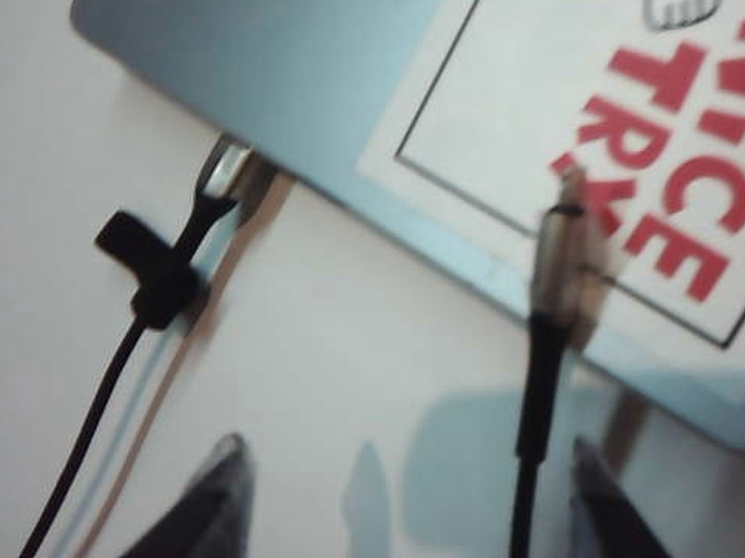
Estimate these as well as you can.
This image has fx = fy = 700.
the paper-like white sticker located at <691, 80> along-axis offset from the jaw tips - 52 millimetres
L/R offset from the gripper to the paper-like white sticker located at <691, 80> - right by 47 millimetres
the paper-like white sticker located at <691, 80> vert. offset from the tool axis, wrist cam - up by 37 millimetres
